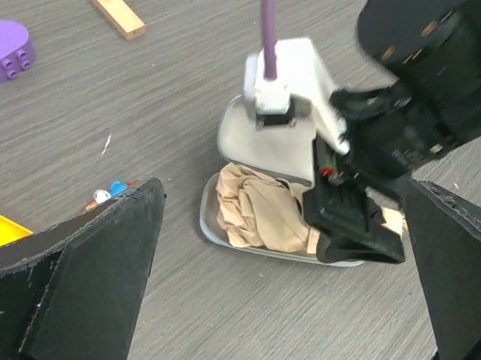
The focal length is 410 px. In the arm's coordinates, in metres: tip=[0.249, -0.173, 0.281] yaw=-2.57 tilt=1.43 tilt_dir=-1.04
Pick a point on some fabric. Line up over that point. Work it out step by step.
Fabric: at (261, 220)
Spot straight below the gripper: (204, 304)
Offset right in the picture: about 0.037 m
Offset up in the picture: about 0.063 m
Picture right, in the arm's axes = (cos(yaw), sin(yaw)) = (cos(-2.57), sin(-2.57)) = (-0.841, -0.541)
Picture up, in the arm's axes = (-sin(yaw), cos(yaw)) = (0.541, -0.841)
Move = offset right * picture right + offset up * picture up = 0.037 * (-0.841, -0.541) + 0.063 * (0.541, -0.841) = (0.003, -0.073) m
Target = tip + move = (0.249, -0.173) + (0.003, -0.073) = (0.252, -0.246) m
Distance to move = sqrt(0.003^2 + (-0.073)^2) = 0.073 m
Lined up before moving (within 0.02 m)? 0.073 >= 0.02, so no
